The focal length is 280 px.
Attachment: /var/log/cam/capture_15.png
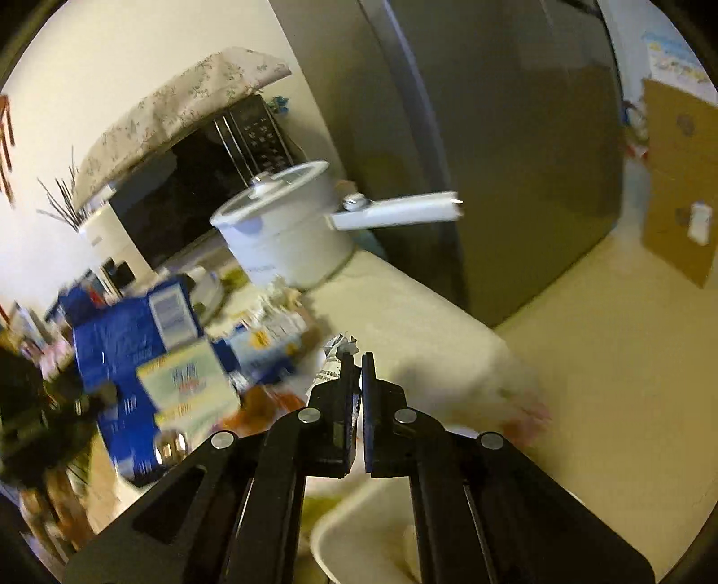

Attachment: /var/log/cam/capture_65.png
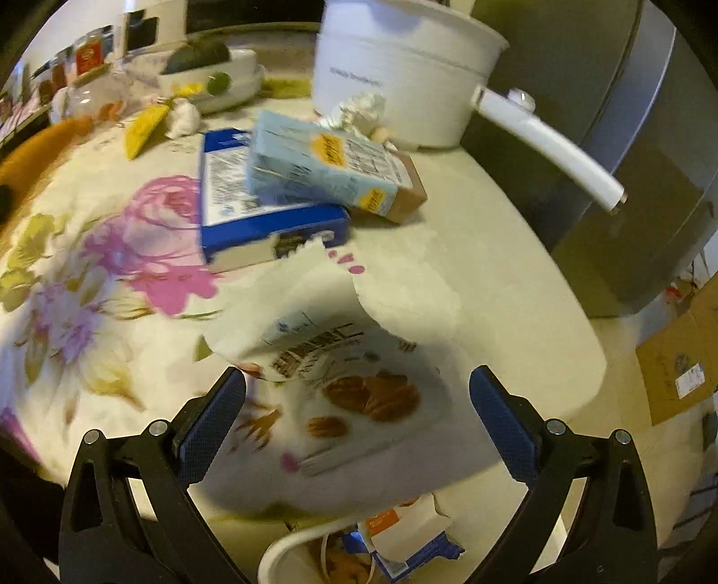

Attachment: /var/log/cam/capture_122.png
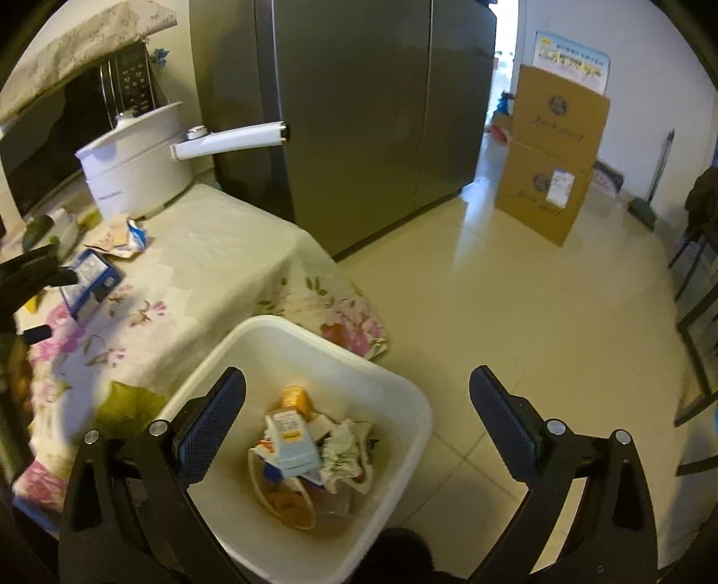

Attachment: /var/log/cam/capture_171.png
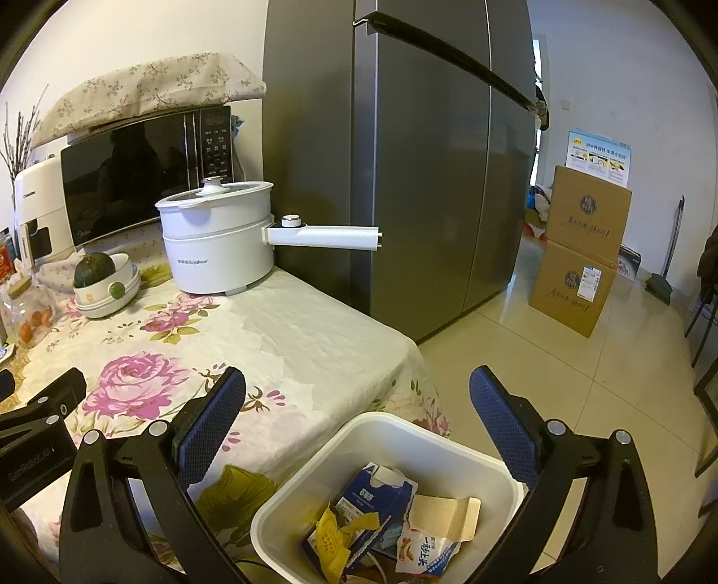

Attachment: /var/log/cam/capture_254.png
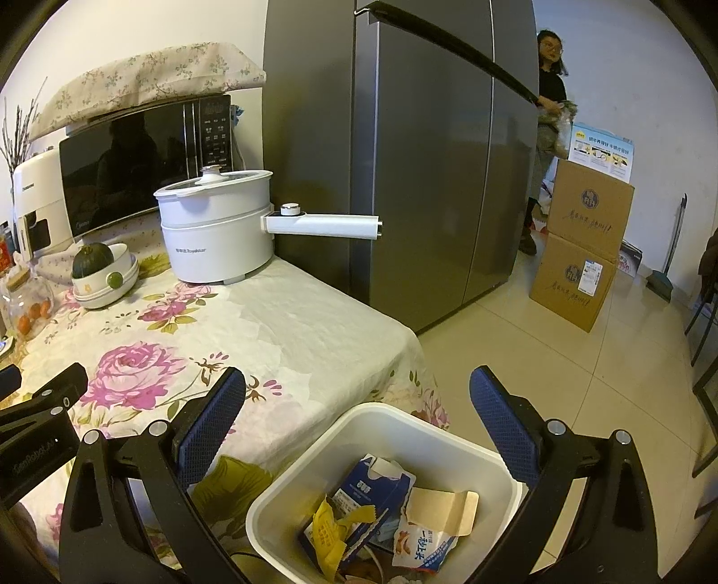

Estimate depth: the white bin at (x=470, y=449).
254 millimetres
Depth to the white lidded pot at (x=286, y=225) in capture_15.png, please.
404 millimetres
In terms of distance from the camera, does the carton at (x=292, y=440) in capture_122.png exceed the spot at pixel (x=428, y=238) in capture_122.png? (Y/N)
N
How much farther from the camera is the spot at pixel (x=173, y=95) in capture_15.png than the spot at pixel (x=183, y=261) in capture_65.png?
224 millimetres
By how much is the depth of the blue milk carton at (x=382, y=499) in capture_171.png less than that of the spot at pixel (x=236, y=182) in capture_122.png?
404 millimetres
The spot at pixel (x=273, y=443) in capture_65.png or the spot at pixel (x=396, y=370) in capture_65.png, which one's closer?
the spot at pixel (x=273, y=443) in capture_65.png
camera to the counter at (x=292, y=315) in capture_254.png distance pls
386 millimetres
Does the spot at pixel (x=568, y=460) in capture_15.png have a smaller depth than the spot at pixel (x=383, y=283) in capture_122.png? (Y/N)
Y
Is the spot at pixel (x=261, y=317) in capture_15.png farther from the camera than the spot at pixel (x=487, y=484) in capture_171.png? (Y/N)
Y
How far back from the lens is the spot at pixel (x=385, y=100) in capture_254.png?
391 millimetres
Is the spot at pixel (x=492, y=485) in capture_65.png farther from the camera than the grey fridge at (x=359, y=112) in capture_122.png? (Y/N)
N
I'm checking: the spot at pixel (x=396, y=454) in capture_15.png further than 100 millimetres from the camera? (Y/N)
N
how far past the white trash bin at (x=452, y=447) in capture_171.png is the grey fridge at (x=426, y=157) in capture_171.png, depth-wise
245 millimetres
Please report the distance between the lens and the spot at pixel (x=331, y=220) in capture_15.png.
440 millimetres
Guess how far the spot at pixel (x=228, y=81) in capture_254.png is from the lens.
431 millimetres
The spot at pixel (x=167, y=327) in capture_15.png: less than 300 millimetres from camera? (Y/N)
Y
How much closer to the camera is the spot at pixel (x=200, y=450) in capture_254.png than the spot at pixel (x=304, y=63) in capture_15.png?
551 millimetres
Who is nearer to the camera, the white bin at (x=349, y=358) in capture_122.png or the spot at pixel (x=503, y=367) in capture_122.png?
the white bin at (x=349, y=358) in capture_122.png
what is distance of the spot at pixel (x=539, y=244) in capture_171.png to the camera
1828 millimetres
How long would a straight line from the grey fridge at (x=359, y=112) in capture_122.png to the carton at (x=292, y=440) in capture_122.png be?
586 millimetres
